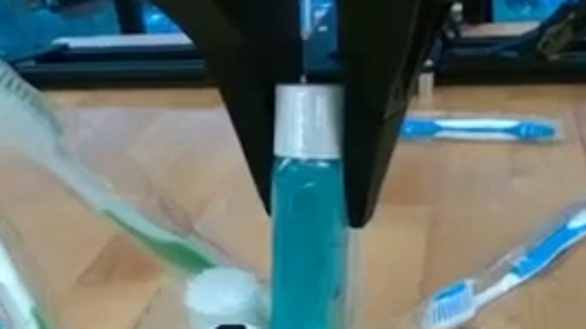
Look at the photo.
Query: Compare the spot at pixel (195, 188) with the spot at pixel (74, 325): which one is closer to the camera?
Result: spot at pixel (74, 325)
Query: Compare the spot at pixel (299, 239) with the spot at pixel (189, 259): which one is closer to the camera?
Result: spot at pixel (299, 239)
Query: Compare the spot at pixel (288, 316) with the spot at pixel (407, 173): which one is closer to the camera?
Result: spot at pixel (288, 316)
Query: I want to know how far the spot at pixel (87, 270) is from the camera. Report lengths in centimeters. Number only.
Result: 40.6
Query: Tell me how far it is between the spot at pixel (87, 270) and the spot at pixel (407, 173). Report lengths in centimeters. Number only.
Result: 21.3
